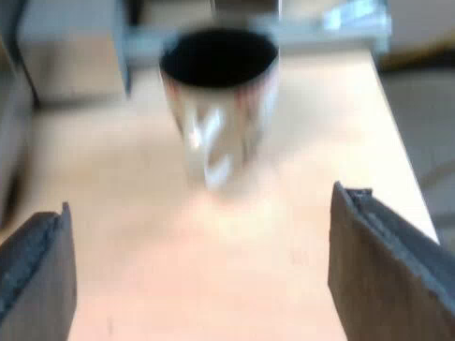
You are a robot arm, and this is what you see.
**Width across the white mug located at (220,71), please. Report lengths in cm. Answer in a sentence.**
In reality, the white mug located at (220,71) is 7.5 cm wide.

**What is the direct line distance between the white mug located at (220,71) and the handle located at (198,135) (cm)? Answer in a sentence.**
Measured in 3D, the distance from the white mug located at (220,71) to the handle located at (198,135) is 8.5 cm.

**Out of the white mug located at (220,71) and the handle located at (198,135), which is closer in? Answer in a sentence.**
Comparing the white mug located at (220,71) and the handle located at (198,135), the smaller distance from the camera belongs to the handle.

